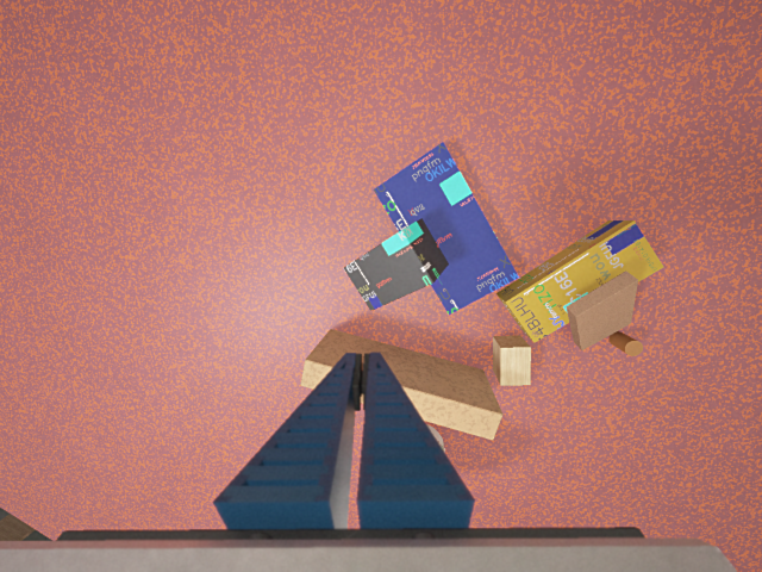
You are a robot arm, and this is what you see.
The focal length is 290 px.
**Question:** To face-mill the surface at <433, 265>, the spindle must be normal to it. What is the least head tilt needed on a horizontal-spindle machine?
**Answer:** 25°

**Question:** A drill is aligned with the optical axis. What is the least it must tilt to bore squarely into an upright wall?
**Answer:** 76°

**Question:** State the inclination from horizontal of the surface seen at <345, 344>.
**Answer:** 90°

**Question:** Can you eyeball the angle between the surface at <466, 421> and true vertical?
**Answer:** 90°

